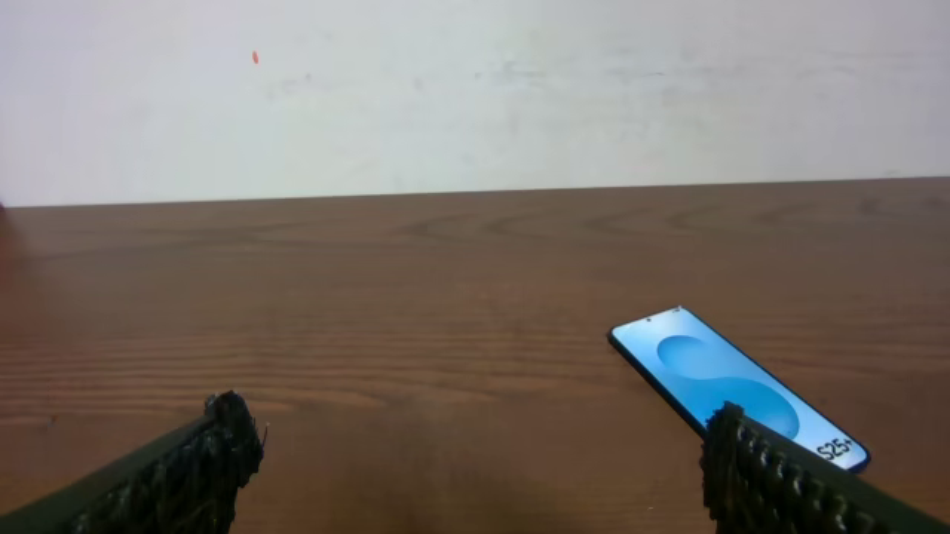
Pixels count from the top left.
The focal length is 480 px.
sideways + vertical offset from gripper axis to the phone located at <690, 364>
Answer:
right by 147 mm, then down by 135 mm
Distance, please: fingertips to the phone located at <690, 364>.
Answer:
282 mm
